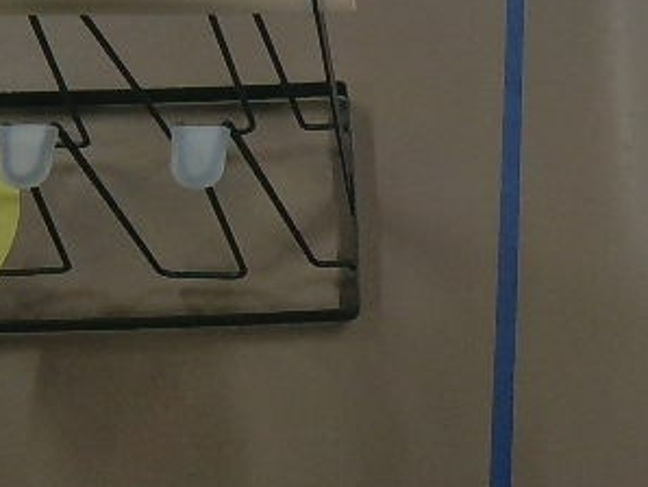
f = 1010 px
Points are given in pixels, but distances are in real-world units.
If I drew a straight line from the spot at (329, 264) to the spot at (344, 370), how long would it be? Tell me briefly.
About 0.055 m, straight-line.
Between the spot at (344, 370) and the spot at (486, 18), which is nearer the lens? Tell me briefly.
Should be the spot at (344, 370).
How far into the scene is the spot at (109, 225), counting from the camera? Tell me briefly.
0.535 m from the camera.
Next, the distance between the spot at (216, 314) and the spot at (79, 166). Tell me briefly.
Around 0.116 m, point to point.
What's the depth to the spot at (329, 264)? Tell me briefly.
I'd estimate 0.514 m.
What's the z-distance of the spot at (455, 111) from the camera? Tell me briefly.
0.549 m or so.
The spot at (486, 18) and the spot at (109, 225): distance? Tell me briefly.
The distance is about 0.239 m.
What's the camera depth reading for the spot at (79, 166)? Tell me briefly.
The spot at (79, 166) sits about 0.552 m away.
